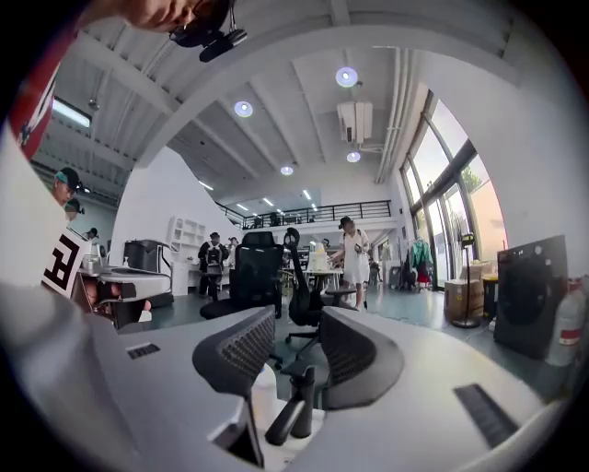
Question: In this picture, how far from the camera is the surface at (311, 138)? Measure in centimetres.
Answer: 543.6 cm from the camera.

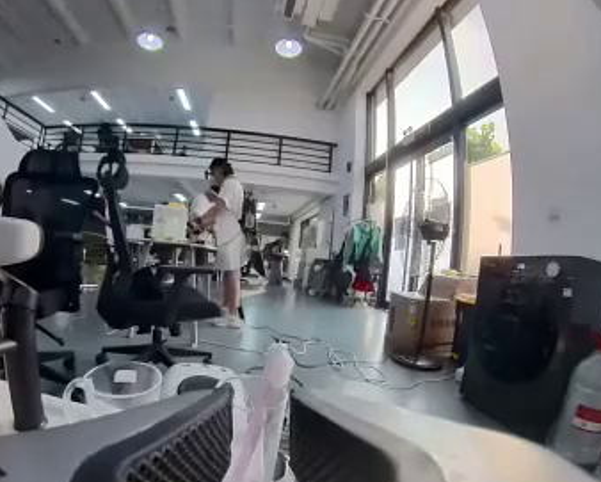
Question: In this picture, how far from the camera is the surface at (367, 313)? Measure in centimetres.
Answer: 392.9 cm from the camera.

